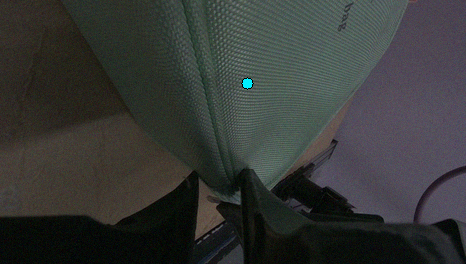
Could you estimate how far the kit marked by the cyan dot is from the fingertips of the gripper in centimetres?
Roughly 6.6 centimetres.
